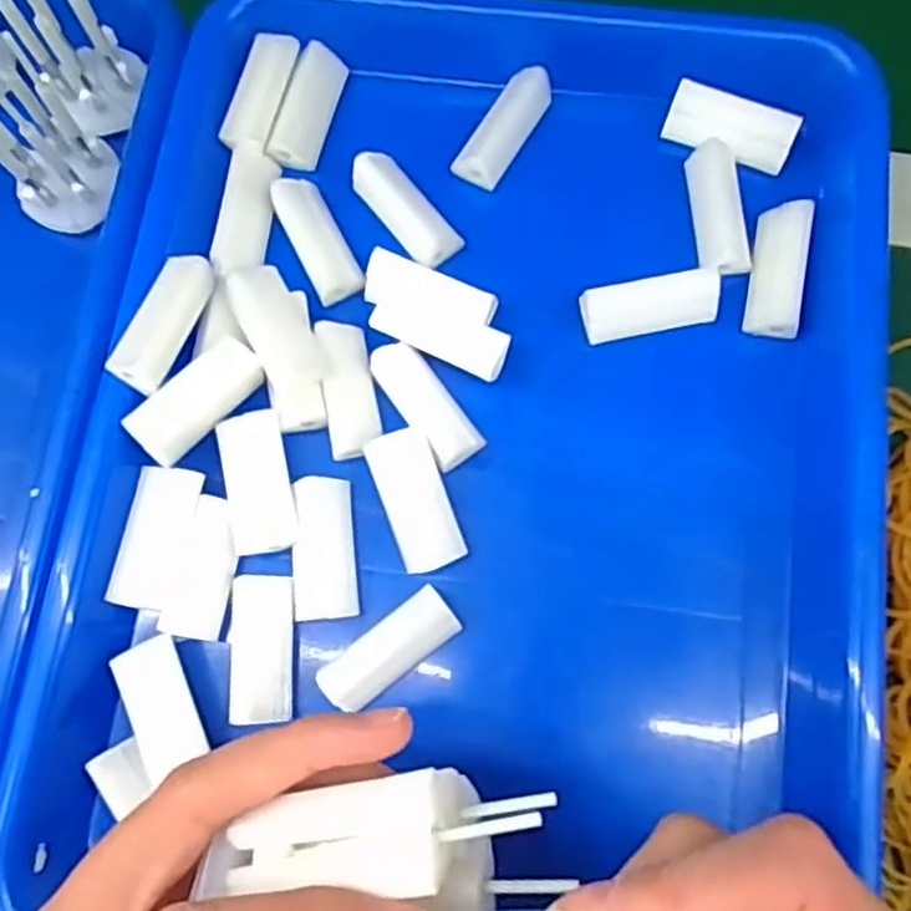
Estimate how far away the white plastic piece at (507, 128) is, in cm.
29.8
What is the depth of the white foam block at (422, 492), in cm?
26.6
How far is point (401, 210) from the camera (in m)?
0.280
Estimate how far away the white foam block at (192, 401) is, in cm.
26.5
